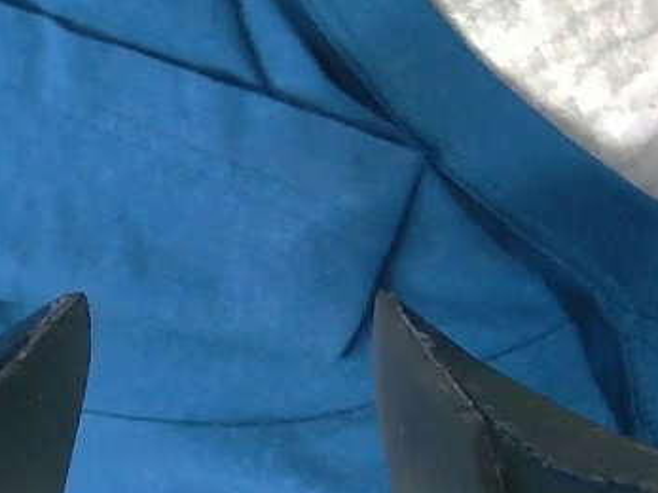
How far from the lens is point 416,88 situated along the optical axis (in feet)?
0.565

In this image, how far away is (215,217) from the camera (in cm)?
20.2

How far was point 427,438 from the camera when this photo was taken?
102 mm

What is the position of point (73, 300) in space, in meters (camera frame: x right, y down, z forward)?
(-0.049, 0.010, 0.140)

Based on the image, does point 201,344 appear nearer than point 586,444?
No

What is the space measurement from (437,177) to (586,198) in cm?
3.2

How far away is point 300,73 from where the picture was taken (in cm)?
18.0

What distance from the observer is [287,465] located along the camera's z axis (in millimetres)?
211

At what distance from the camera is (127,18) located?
196mm

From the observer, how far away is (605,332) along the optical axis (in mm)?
162

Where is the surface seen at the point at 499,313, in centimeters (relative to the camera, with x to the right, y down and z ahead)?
(3.8, 1.5, 17.2)

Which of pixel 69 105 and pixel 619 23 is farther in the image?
pixel 69 105

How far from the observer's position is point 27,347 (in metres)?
0.109

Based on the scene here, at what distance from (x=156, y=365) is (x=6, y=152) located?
0.082 metres

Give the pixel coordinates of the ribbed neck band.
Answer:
(391, 55)

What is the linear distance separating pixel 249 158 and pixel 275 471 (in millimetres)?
89

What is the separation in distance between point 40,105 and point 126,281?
0.059 m
